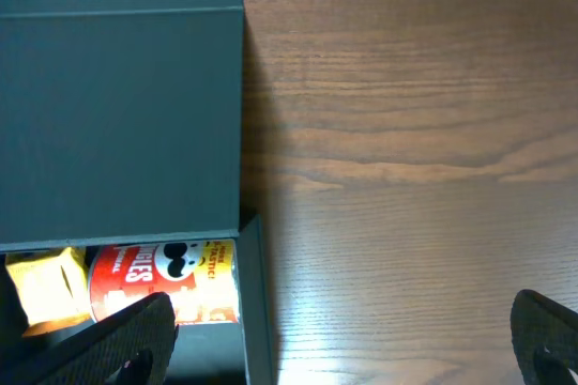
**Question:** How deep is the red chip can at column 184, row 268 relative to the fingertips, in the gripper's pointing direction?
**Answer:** Approx. 119 millimeters.

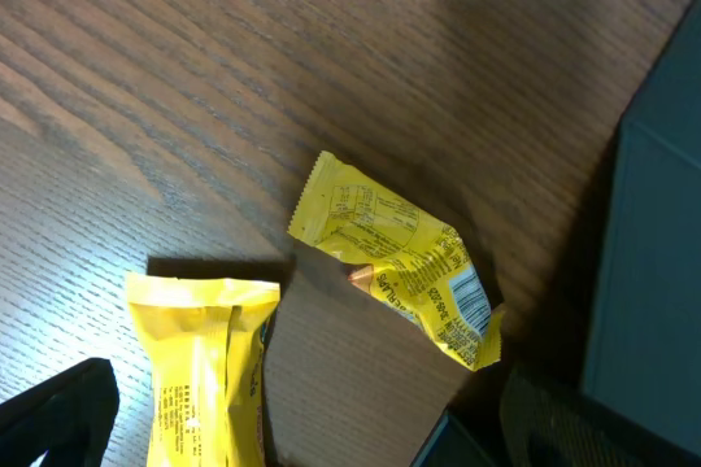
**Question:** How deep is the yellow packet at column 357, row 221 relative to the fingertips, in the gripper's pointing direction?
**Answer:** Approx. 75 millimeters.

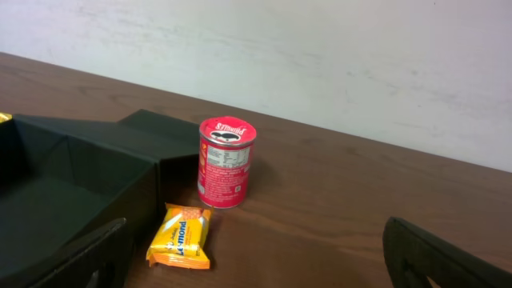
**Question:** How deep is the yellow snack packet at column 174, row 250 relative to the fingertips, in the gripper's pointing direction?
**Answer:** Approx. 113 millimeters.

